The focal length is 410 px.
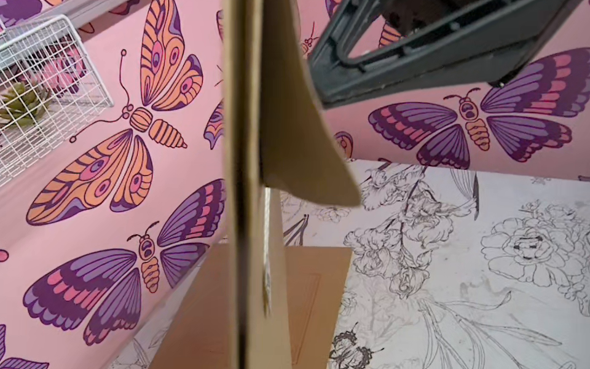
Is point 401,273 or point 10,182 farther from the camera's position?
point 401,273

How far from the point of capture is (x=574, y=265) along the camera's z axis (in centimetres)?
51.2

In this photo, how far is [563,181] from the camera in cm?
61.8

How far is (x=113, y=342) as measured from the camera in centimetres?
58.4

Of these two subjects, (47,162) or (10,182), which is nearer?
(10,182)

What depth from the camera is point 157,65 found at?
0.616 meters

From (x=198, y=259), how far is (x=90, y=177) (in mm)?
243

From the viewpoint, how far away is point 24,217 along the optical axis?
1.551 feet

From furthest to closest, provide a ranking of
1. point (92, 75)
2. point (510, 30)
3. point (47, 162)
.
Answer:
point (92, 75) → point (47, 162) → point (510, 30)

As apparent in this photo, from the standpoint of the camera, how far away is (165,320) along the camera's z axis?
23.32 inches

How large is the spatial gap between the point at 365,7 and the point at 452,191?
0.554 m

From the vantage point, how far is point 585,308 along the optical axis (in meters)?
0.470

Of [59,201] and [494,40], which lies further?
[59,201]

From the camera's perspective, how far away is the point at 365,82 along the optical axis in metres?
0.147

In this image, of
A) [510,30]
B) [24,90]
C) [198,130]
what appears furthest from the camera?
[198,130]

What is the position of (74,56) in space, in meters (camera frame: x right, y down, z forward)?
(-0.288, -0.155, 0.512)

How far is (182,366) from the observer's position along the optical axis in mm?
519

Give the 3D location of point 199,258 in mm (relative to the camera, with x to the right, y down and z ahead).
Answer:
(-174, 123, 714)

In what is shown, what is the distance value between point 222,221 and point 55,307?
31.5 centimetres

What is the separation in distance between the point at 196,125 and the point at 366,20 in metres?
0.561

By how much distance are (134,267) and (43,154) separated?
0.695 ft

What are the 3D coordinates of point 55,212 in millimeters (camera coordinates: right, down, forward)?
(-314, 34, 504)

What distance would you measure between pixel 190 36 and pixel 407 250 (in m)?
0.452
